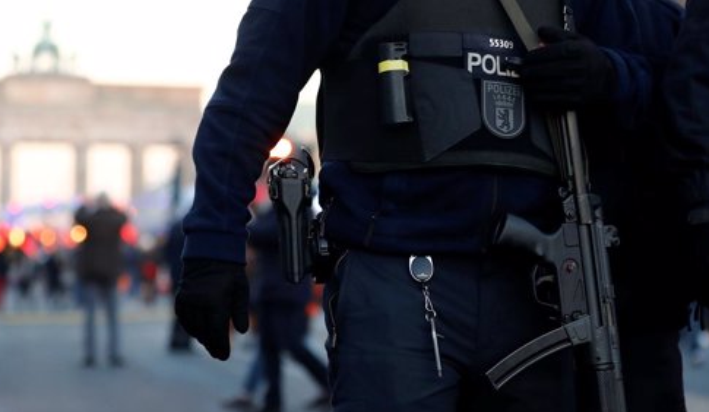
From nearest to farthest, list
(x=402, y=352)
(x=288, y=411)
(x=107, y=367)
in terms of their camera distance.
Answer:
(x=402, y=352), (x=288, y=411), (x=107, y=367)

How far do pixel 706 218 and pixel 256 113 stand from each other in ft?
3.11

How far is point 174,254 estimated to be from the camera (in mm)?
16809

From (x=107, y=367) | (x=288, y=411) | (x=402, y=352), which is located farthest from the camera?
(x=107, y=367)

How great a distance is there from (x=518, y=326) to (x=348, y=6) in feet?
2.26

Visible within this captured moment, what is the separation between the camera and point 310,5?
122 inches

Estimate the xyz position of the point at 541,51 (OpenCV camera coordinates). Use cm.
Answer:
(35, -29, 307)

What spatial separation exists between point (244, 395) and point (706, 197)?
8.02 metres

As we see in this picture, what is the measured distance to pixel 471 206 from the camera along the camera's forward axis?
3.01m

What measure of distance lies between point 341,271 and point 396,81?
1.21 ft

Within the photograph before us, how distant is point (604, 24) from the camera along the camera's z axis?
339cm

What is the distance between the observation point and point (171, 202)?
42.7m

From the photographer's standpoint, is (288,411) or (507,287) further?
(288,411)

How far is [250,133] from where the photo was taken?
3.07 m

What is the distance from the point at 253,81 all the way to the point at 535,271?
636 millimetres

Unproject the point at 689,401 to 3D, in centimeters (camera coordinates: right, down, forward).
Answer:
(223, 130, 1094)

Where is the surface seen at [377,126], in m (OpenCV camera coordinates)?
(0.04, -0.15, 3.06)

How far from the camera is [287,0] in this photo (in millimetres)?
3095

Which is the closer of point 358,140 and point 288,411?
point 358,140

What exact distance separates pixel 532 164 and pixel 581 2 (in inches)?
17.1

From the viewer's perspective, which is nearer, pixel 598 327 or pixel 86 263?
pixel 598 327

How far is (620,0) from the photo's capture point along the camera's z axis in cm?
342

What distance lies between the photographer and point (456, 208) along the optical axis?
301 cm
